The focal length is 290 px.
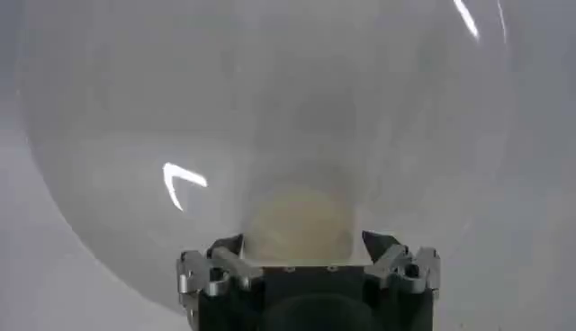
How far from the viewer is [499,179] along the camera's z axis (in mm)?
235

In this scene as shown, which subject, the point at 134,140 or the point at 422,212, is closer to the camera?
the point at 134,140

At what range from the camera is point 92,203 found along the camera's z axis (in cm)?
20.0

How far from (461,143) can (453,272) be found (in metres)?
0.11

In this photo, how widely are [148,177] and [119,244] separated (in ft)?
0.17

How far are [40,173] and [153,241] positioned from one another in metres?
0.09

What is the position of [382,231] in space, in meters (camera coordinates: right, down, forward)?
(0.074, 0.049, 0.234)

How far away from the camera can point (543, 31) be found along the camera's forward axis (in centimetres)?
21.1

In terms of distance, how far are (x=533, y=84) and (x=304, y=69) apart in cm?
17.6

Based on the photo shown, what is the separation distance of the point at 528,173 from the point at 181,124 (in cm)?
27.3

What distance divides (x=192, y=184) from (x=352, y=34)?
15.2 centimetres

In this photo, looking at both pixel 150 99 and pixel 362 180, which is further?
pixel 362 180

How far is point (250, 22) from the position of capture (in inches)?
7.40

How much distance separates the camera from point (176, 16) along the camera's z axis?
18.1 centimetres

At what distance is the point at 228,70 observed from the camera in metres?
0.19

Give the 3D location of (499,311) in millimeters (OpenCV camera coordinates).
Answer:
(192, 130, 266)

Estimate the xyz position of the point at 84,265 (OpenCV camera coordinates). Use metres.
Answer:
(-0.153, 0.071, 0.215)

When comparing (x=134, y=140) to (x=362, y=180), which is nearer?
(x=134, y=140)

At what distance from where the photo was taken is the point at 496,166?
231 millimetres

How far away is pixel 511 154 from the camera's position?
231 mm

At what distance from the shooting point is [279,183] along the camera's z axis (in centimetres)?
21.6
